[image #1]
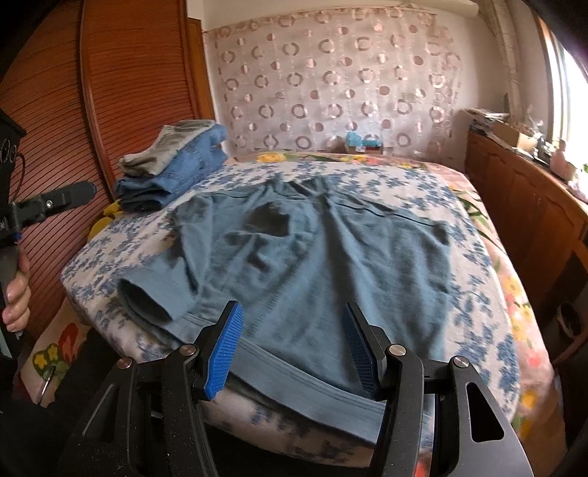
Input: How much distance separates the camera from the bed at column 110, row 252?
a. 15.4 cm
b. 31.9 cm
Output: b
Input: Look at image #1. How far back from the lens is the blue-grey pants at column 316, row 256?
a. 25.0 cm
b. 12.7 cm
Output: a
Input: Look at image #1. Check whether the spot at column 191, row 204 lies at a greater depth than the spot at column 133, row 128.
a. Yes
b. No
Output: b
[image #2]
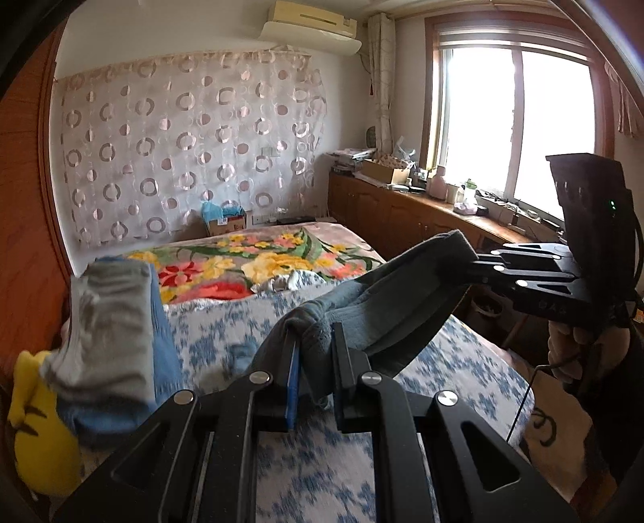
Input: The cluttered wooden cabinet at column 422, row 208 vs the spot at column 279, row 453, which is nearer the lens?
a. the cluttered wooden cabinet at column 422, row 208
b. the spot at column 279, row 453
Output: b
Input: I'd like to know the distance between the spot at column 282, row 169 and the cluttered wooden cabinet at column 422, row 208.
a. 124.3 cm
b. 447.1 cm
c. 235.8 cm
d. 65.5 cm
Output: a
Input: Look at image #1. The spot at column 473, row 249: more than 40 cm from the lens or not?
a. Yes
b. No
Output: b
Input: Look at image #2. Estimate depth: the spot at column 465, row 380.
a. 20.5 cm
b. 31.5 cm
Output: b
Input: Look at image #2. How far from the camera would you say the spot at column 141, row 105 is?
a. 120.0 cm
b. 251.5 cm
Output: a
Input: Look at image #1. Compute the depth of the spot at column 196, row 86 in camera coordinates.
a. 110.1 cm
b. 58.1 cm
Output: a
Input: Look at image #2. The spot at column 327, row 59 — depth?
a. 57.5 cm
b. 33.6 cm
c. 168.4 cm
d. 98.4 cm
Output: c
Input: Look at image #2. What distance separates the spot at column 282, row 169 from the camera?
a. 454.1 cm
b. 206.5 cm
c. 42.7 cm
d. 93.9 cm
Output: b
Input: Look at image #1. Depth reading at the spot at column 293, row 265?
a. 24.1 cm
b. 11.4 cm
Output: a
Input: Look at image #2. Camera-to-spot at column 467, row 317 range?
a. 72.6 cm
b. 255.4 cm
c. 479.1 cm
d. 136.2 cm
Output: d
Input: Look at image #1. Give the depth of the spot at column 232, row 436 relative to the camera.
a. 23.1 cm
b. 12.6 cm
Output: b
